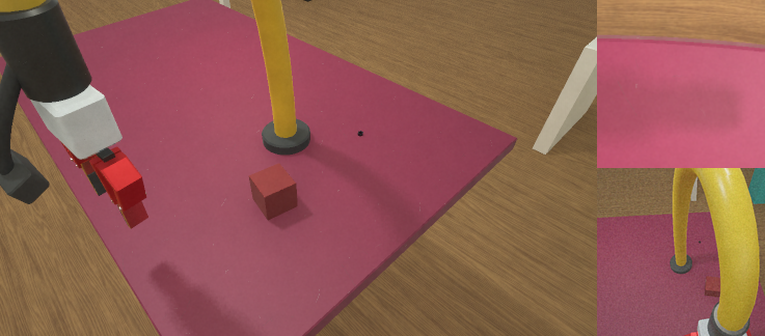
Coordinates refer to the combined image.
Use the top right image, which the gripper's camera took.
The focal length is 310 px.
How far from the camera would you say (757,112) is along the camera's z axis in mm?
194

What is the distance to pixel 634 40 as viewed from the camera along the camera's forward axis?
212mm

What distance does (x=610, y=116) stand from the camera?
229 millimetres

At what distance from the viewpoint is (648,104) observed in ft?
0.713
